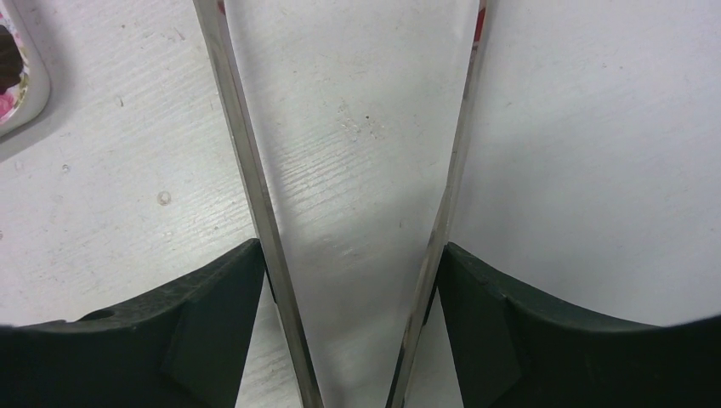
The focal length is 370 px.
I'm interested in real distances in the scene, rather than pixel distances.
measured distance pixel (22, 371) to pixel (463, 316): 10 centimeters.
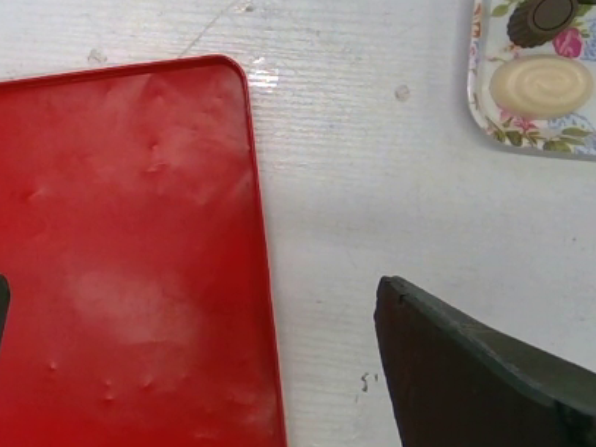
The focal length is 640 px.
measured distance pixel (204, 254) to pixel (432, 339): 18 centimeters.
